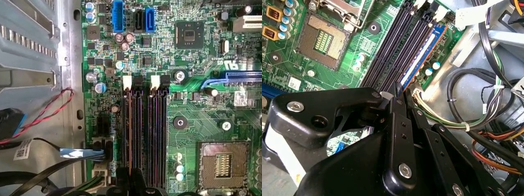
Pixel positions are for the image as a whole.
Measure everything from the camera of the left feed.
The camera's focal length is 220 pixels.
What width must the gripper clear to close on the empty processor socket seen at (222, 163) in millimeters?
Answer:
roughly 41 mm
